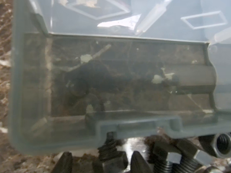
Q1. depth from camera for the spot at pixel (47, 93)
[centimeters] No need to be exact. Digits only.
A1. 10

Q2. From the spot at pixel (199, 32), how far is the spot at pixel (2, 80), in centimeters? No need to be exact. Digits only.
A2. 15

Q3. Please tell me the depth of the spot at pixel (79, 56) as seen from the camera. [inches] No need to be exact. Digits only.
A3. 4

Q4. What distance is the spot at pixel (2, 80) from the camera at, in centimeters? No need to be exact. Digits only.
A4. 9

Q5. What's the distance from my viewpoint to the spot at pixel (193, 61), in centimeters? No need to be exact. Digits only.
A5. 13

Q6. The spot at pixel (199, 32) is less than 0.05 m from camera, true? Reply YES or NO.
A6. NO

